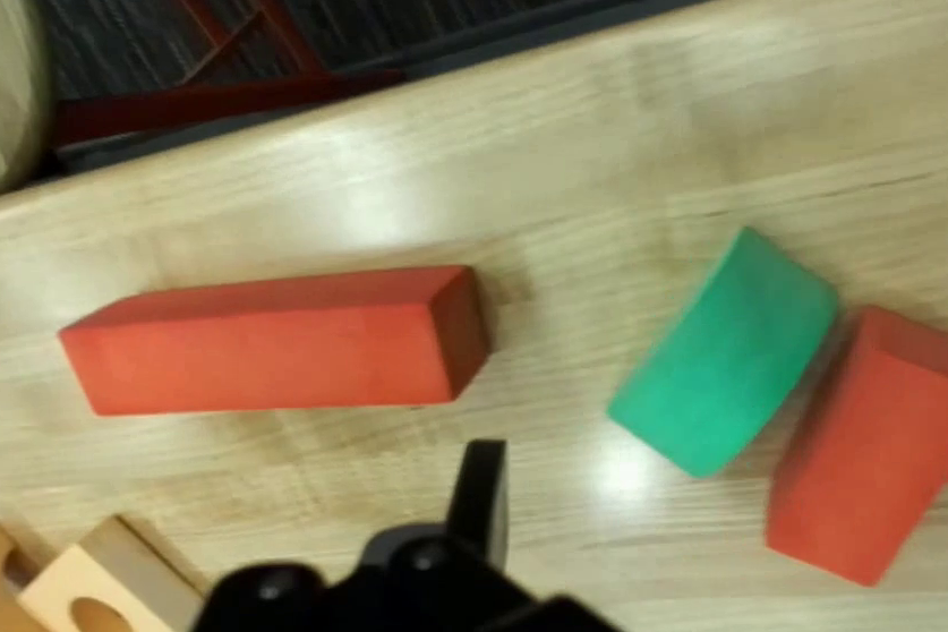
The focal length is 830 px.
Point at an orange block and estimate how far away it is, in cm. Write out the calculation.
Position in the image: (903, 410)
Edges: (819, 565), (944, 331)
Size in the image = sqrt((944 - 819)**2 + (565 - 331)**2) = 265 px
Physical size ~ 8.1 cm
Distance from the camera = focal length * physical size / size in the image = 830 * 8.1 / 265 = 25.4 cm
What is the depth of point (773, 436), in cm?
28.6
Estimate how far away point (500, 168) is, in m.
0.274
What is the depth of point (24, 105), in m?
0.676
